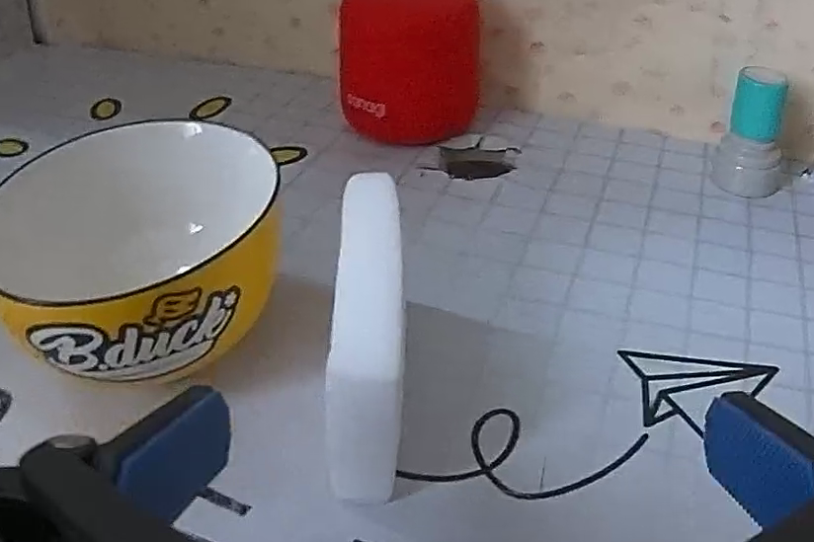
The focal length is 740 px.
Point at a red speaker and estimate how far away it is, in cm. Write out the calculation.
Location: (409, 60)
Opposite edges: (338, 61), (481, 61)
Apparent size = 481 - 338 = 143 px
Physical size ~ 7.9 cm
Depth = focal length * physical size / apparent size = 740 * 7.9 / 143 = 40.9 cm
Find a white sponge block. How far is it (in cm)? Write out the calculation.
Location: (369, 328)
Opposite edges: (329, 336), (405, 340)
Apparent size = sqrt((405 - 329)**2 + (340 - 336)**2) = 76 px
Physical size ~ 2.1 cm
Depth = focal length * physical size / apparent size = 740 * 2.1 / 76 = 20.4 cm
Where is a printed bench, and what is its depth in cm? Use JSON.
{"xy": [657, 248], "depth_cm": 33.0}
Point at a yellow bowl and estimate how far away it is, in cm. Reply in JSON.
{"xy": [128, 265], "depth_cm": 27.4}
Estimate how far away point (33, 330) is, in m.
0.196
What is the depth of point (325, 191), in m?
0.367
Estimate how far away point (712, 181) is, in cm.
38.0
